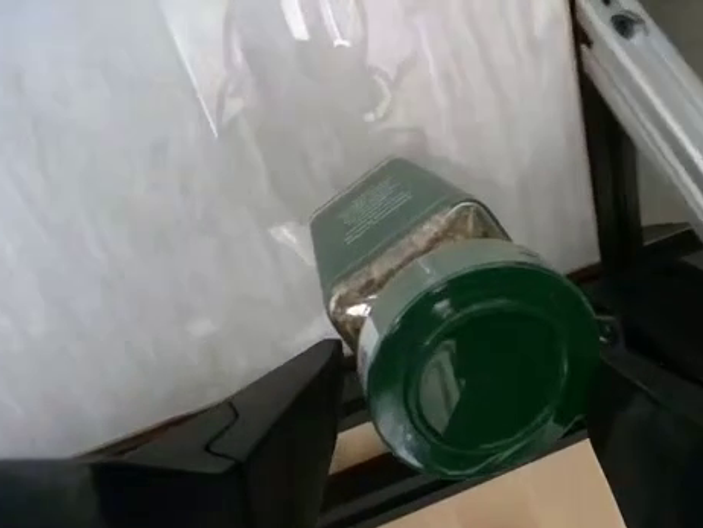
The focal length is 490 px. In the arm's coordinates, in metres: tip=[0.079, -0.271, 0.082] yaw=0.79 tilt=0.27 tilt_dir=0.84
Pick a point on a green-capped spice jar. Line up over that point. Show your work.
Green-capped spice jar: pixel (463, 350)
Where the gripper would land: (465, 364)
Offset right in the picture ≈ -0.007 m
Offset up in the picture ≈ 0.014 m
Picture right, in the arm's axes = (cos(yaw), sin(yaw)) = (cos(0.79), sin(0.79)) = (0.704, 0.710)
Picture up, in the arm's axes = (-sin(yaw), cos(yaw)) = (-0.710, 0.704)
Move = offset right × picture right + offset up × picture up = -0.007 × (0.704, 0.710) + 0.014 × (-0.710, 0.704) = (-0.015, 0.005) m
Goal = tip + move = (0.079, -0.271) + (-0.015, 0.005) = (0.064, -0.266) m
Distance to move = √((-0.015)² + 0.005²) = 0.016 m
Lined up to begin with (within 0.02 m)? 0.016 < 0.02, so yes
